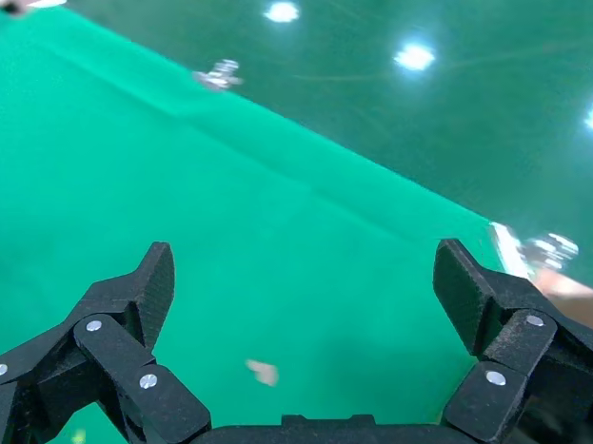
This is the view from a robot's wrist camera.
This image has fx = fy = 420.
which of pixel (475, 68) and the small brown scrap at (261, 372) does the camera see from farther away Pixel (475, 68)
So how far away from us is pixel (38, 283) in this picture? 52.5 cm
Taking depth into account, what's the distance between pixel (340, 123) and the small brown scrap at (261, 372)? 33.3 cm
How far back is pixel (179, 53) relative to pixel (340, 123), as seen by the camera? 14.4 cm
